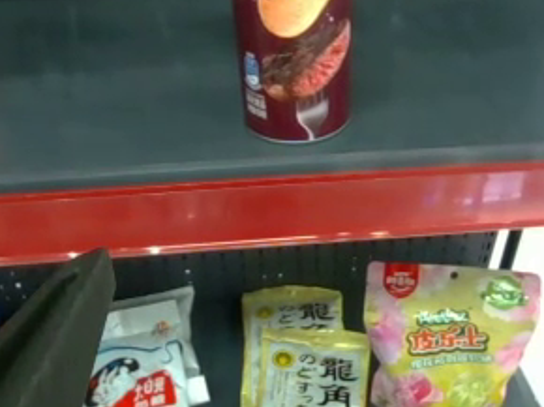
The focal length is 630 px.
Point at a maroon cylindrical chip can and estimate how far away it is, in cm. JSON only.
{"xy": [295, 38], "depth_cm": 32.8}
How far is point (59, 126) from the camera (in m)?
0.400
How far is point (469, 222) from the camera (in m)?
0.385
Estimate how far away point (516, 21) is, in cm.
50.8
